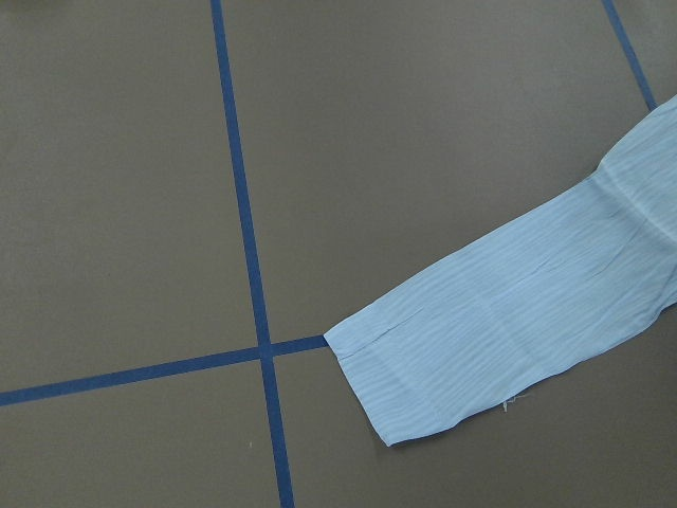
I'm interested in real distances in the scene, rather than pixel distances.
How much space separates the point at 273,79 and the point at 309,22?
7.5cm

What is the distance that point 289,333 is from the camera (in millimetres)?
396

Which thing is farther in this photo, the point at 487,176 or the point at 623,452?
the point at 487,176

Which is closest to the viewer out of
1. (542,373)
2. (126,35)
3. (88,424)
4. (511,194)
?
(88,424)

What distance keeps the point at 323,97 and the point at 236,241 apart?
0.16m

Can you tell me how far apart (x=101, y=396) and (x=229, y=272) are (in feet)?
0.44

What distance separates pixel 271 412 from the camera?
37.7 cm

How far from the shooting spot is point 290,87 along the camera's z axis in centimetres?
46.3

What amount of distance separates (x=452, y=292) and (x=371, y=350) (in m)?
0.08

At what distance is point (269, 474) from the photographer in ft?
1.20

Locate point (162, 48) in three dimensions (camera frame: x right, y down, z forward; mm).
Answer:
(-169, -199, 469)

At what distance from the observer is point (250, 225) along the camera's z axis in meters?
0.42

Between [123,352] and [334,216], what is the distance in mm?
203

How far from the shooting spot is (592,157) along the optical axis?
45.7 cm

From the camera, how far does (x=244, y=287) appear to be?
405 mm

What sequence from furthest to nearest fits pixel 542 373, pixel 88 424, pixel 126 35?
pixel 126 35
pixel 542 373
pixel 88 424

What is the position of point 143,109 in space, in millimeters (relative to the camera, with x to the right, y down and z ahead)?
(-179, -135, 449)

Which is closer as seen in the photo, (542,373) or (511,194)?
(542,373)

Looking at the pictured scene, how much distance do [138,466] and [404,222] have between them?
0.930ft

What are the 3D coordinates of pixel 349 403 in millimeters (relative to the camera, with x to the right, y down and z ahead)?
(8, 114, 383)

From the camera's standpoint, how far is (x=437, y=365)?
39.0 centimetres

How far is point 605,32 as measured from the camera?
498mm

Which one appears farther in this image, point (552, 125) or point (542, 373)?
point (552, 125)
